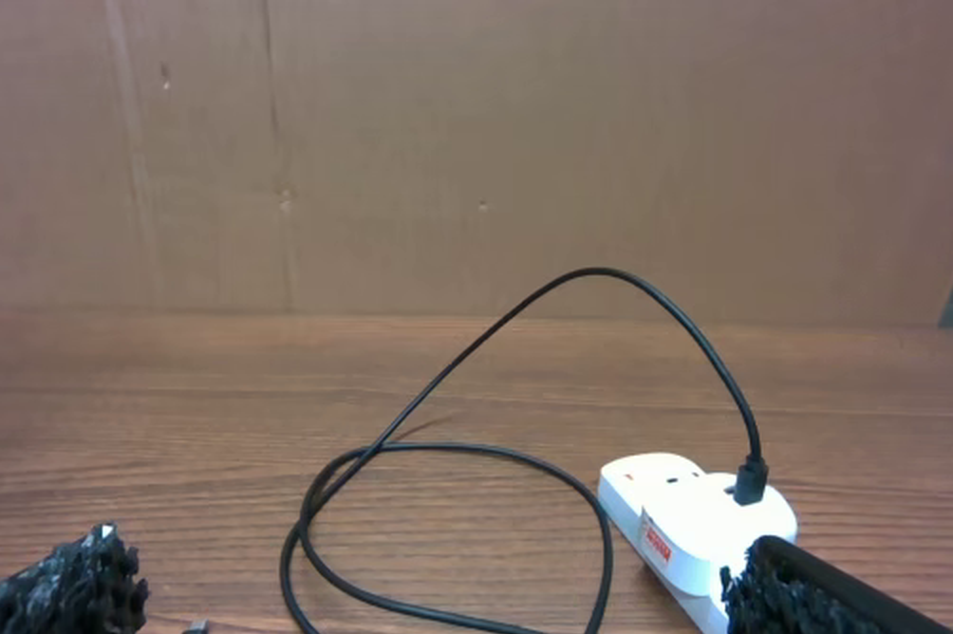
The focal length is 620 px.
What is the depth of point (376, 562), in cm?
33.5
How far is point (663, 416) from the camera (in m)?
0.47
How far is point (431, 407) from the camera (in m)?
0.48
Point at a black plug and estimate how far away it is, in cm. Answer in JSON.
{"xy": [752, 471], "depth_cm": 28.6}
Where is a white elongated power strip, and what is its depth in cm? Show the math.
Location: (690, 530)
Edges: (663, 584), (777, 492)
Apparent size = √((777 - 663)² + (584 - 492)²) = 146 px
Actual size ≈ 7.1 cm
Distance = focal length × actual size / apparent size = 620 × 7.1 / 146 = 30.2 cm
